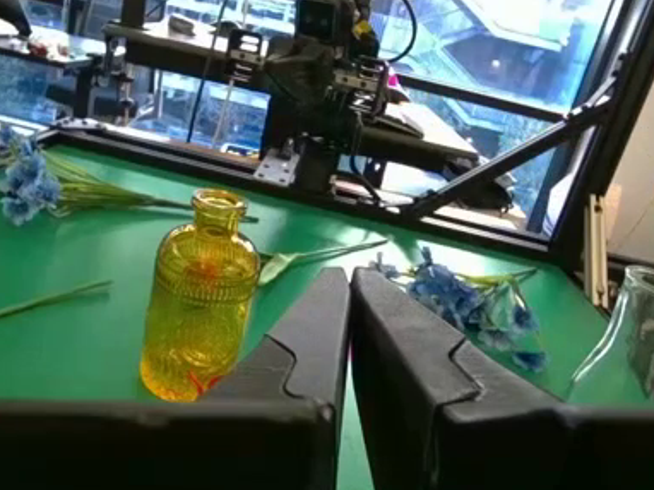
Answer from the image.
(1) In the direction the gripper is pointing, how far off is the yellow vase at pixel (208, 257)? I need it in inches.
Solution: Something like 8.1in.
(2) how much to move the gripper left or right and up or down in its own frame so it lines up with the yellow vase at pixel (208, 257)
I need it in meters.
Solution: It's 0.065m to the left and 0.094m down in the gripper's frame.
